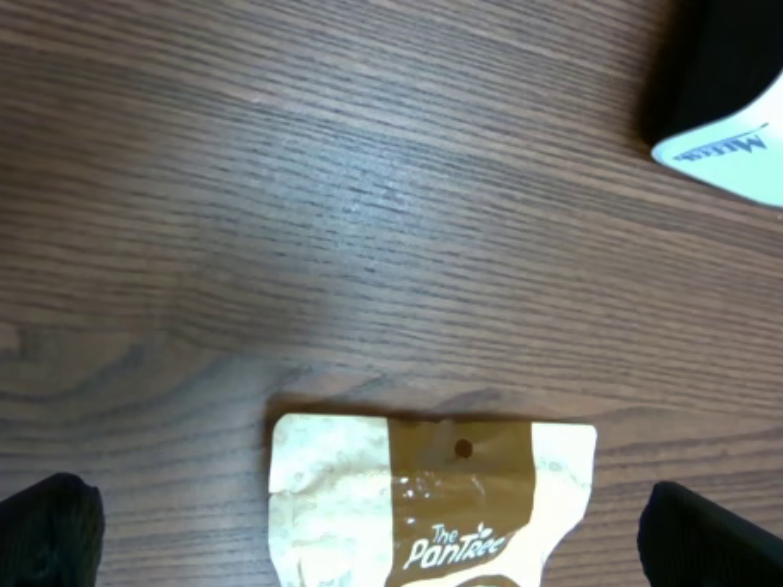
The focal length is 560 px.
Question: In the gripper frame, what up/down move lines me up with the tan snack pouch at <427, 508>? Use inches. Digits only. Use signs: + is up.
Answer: -3.3

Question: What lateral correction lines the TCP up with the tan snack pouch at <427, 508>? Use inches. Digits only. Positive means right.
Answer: +1.0

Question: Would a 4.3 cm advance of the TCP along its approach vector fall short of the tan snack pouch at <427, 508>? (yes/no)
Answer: Yes

